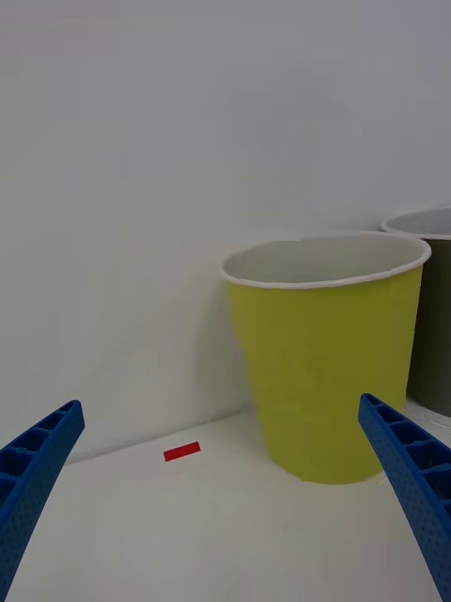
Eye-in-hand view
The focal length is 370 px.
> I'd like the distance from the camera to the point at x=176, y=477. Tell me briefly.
43.1 cm.
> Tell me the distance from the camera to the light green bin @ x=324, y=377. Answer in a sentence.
That's 33.1 cm.
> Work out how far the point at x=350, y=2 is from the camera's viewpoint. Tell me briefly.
42.2 cm or so.
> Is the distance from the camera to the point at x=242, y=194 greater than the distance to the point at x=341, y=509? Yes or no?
yes
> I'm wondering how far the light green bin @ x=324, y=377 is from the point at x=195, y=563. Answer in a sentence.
It's about 20.3 cm.
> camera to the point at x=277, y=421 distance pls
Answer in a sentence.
The camera is 38.5 cm from the point at x=277, y=421.
